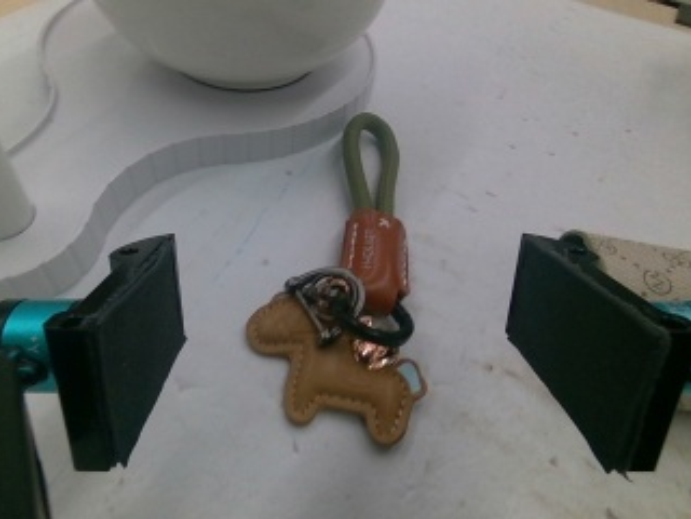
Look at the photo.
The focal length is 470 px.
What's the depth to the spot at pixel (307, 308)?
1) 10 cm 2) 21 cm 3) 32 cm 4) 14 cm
4
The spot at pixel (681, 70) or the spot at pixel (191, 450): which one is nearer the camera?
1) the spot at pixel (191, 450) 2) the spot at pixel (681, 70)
1
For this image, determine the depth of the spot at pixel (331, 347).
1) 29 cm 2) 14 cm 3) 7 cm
2
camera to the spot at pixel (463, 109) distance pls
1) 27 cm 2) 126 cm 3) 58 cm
1
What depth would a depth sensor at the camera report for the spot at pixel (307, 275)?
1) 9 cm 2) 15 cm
2
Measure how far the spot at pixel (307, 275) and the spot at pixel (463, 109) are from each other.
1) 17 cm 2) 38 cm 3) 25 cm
1
